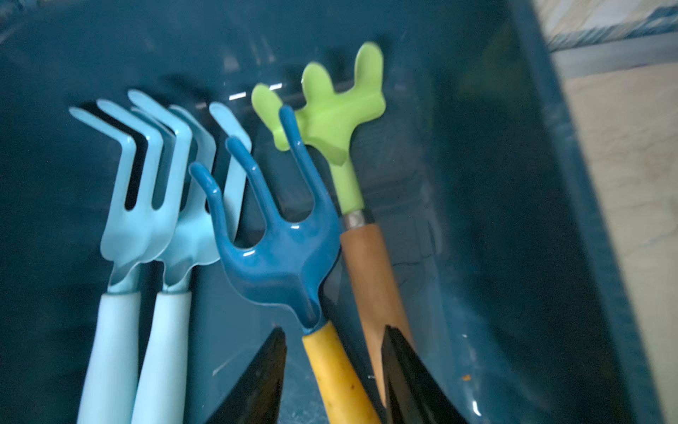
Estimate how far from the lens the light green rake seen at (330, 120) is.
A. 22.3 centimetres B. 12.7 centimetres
B
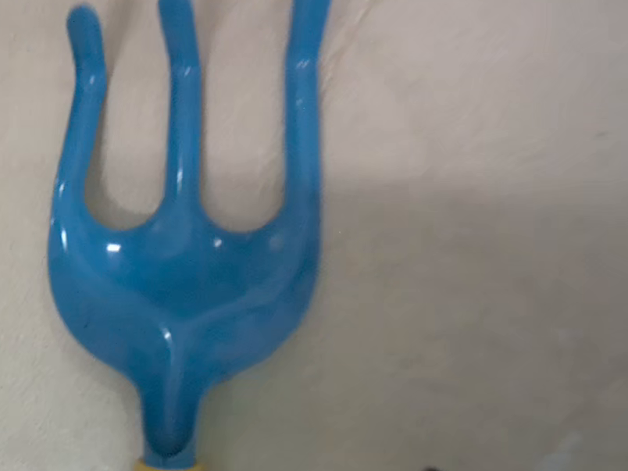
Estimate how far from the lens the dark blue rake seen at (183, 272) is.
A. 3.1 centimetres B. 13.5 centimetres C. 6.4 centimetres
B
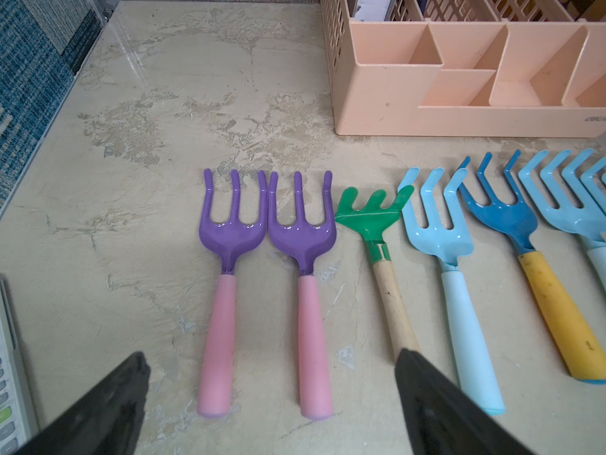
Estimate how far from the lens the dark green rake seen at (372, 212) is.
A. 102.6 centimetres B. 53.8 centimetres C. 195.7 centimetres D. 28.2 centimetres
D
